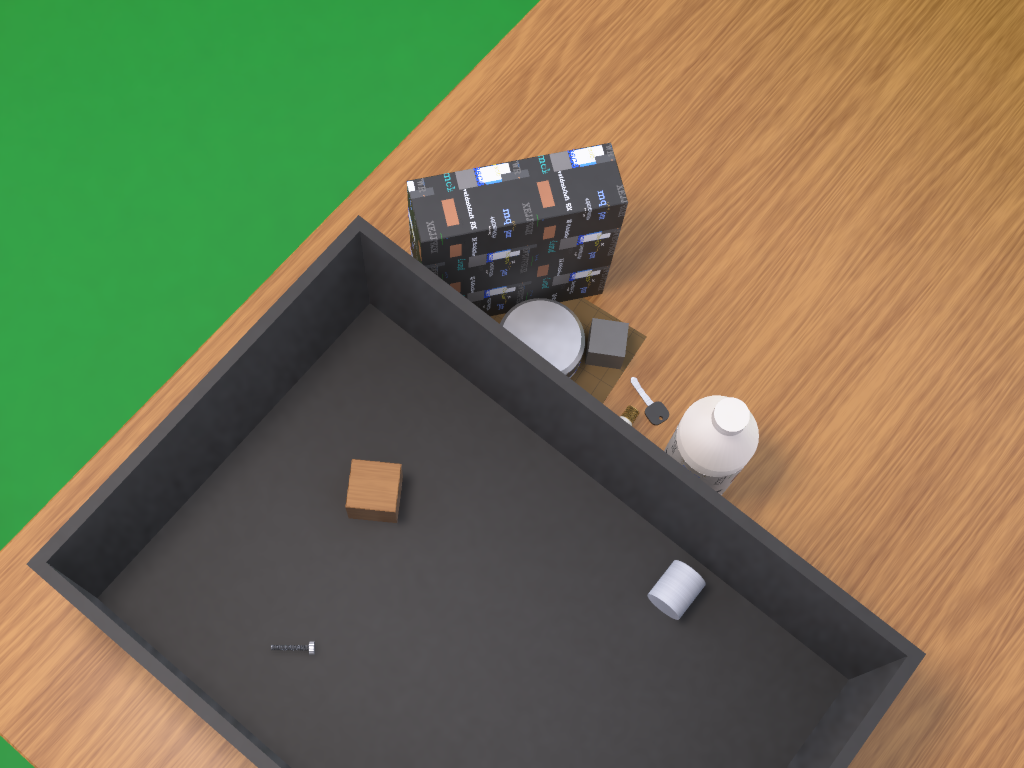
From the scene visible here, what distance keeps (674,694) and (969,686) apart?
0.900ft

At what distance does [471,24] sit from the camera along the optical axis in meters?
2.358

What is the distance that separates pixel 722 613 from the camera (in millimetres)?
1257

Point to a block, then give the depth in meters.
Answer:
(374,491), 1.233 meters

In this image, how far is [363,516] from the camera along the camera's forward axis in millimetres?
1256

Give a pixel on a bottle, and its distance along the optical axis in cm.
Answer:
(715, 440), 115.3 cm

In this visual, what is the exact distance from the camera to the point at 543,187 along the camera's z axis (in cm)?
116.2

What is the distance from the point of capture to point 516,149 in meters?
1.406

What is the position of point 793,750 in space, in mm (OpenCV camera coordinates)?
(253, 330, 1221)

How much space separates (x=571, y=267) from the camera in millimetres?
1270

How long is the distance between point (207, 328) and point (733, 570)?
1187mm

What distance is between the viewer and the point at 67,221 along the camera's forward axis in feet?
7.233

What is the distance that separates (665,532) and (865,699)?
0.807ft

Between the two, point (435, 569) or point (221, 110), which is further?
point (221, 110)

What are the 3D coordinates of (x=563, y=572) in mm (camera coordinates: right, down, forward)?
(48, 175, 1263)

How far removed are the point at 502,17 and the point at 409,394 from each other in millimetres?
1241

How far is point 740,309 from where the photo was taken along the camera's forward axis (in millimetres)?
1360

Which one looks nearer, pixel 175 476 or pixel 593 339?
pixel 175 476
